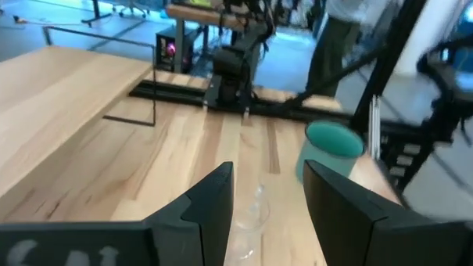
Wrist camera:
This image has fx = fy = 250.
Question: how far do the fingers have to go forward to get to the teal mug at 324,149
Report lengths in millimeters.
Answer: 294 mm

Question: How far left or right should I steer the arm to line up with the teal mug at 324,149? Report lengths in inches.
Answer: 4.9 in to the right

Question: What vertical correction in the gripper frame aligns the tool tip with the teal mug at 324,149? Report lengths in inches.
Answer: 5.0 in down

